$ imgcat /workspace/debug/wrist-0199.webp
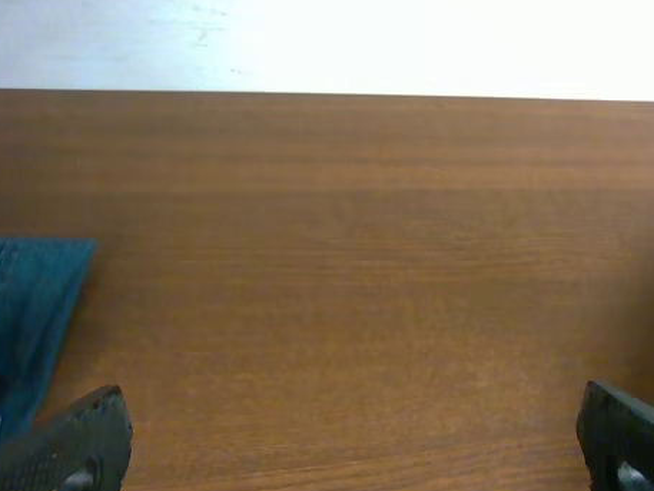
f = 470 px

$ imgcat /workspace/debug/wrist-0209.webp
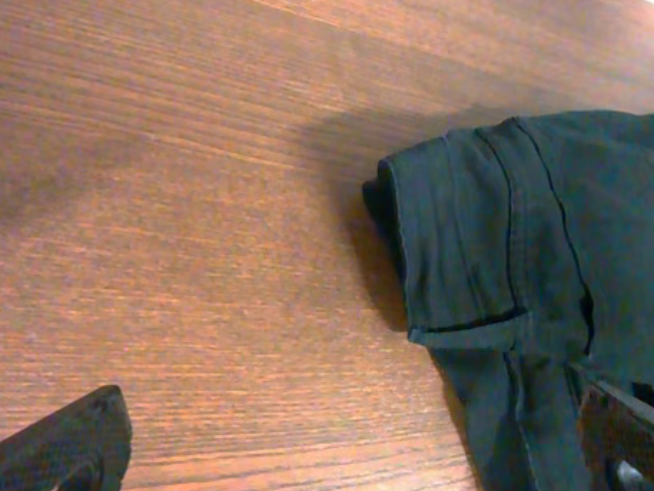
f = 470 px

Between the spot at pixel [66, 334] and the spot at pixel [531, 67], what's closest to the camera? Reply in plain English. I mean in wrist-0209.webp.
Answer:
I'd say the spot at pixel [66, 334].
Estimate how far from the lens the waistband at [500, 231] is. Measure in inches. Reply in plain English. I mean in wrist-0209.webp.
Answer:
Approximately 10.3 in.
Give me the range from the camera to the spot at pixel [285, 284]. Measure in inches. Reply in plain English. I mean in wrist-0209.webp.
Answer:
Looks like 9.2 in.
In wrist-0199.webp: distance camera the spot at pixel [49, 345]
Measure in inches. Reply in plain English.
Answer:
Depth: 13.2 in.
